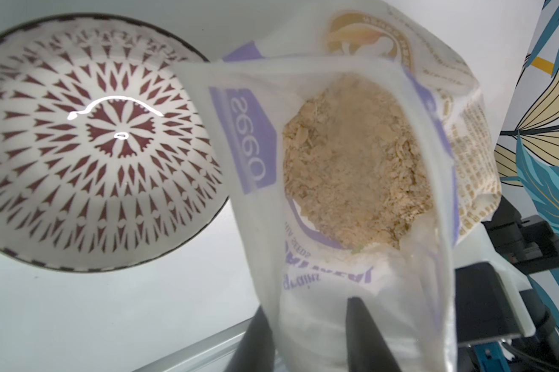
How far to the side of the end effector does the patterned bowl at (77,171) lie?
From here, 12.7 centimeters to the left.
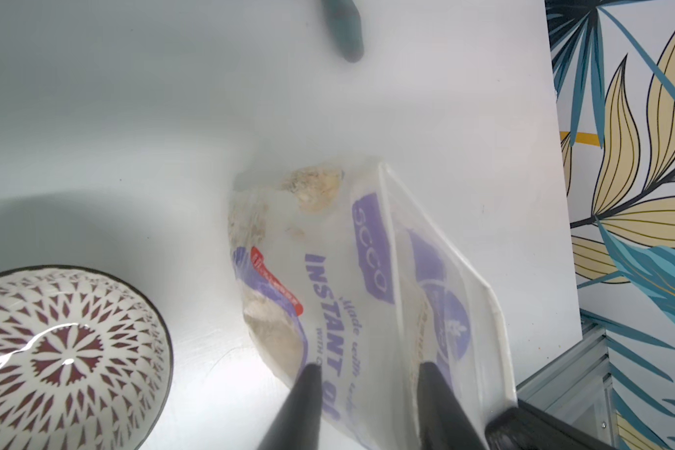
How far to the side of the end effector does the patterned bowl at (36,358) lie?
From here, 19.6 centimeters to the left.
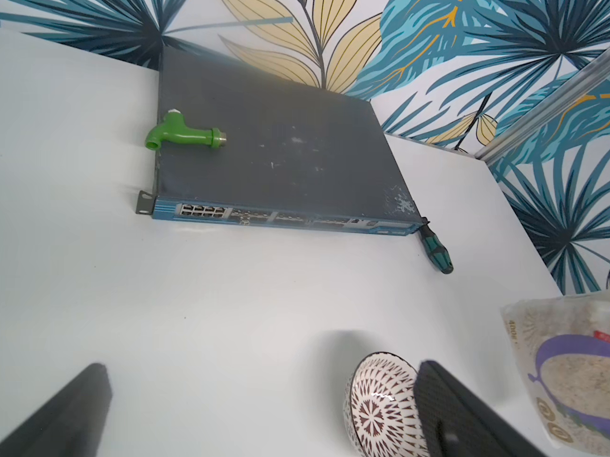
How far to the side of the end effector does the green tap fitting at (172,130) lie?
From here, 11.5 centimeters to the left.
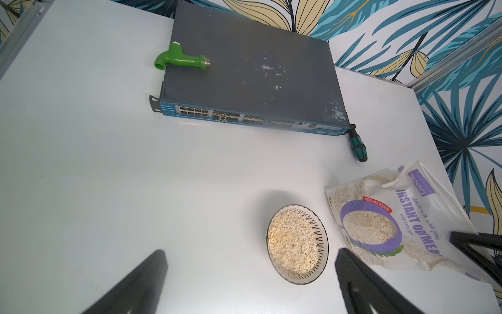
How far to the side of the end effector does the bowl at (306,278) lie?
From here, 9.0 centimeters to the right.
